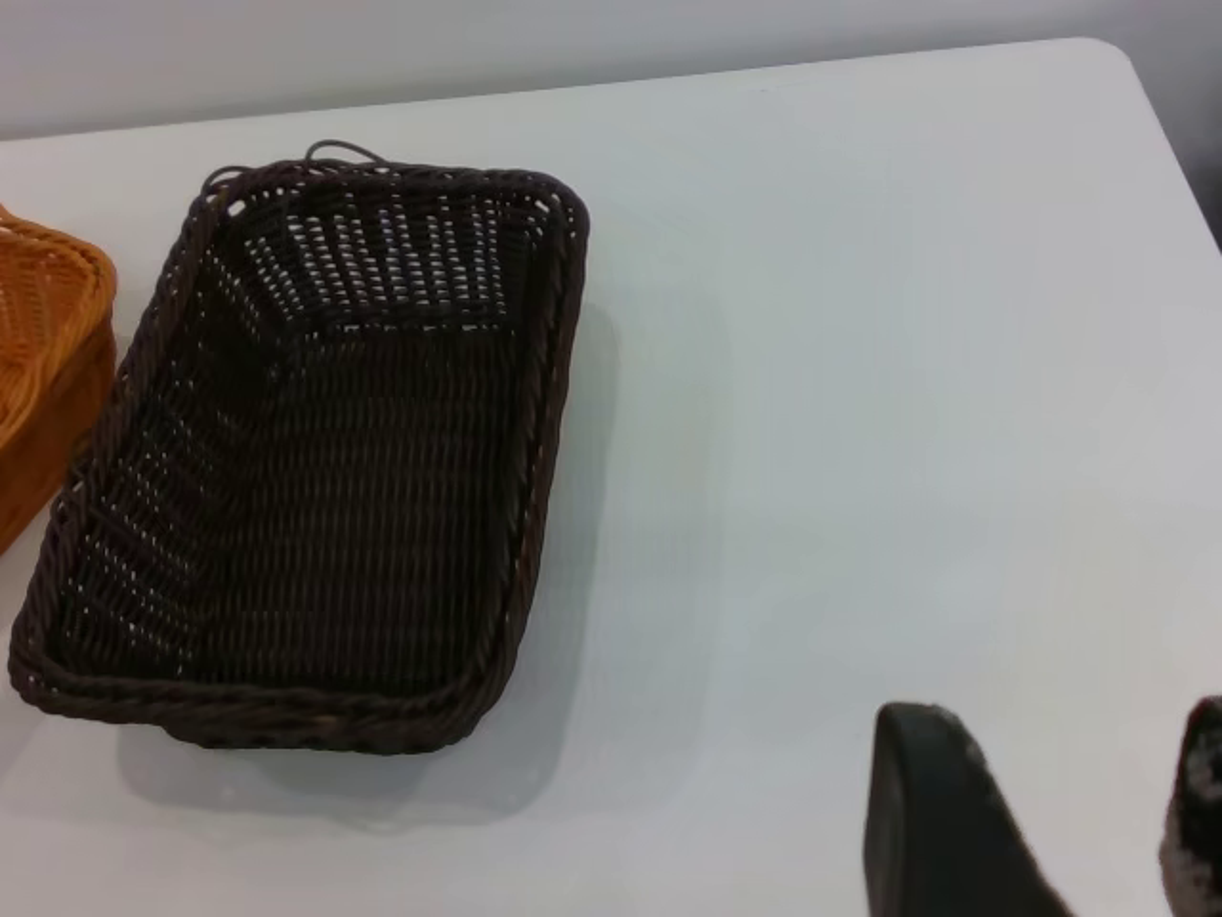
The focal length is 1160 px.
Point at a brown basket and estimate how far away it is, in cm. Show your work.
Pixel: (291, 558)
Edge pixels: (103, 417), (548, 486)
Apparent size = sqrt((548 - 103)^2 + (486 - 417)^2) = 450 px
Physical size: about 20.5 cm
Distance from the camera = focal length * physical size / apparent size = 1160 * 20.5 / 450 = 52.8 cm
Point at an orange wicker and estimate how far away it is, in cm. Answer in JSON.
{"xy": [58, 281], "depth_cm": 63.2}
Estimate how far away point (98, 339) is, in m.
0.596
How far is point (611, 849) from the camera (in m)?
0.466
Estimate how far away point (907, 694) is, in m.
0.490
